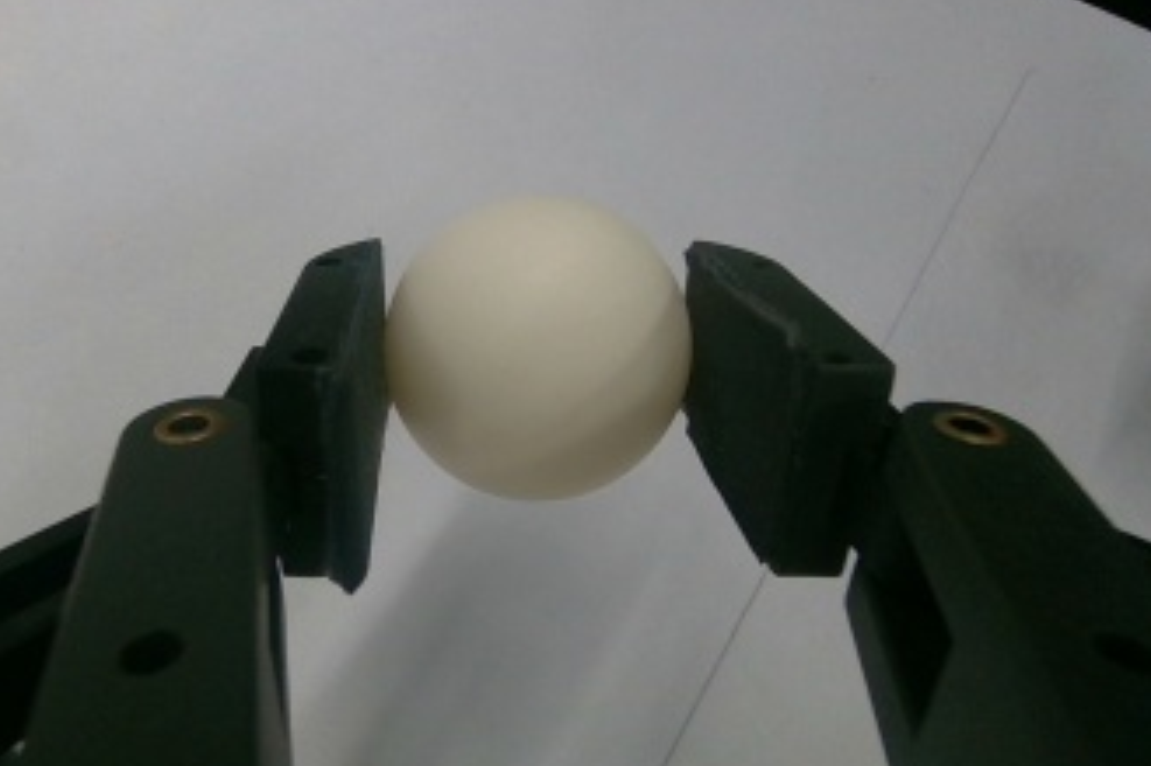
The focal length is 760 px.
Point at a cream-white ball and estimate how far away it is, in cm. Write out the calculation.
Pixel: (537, 351)
Edge pixels: (540, 197), (540, 498)
Apparent size = 498 - 197 = 301 px
Actual size ≈ 4.0 cm
Distance = focal length * actual size / apparent size = 760 * 4.0 / 301 = 10.1 cm
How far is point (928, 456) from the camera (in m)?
0.072
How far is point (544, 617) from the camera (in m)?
0.155
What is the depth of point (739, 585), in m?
0.163
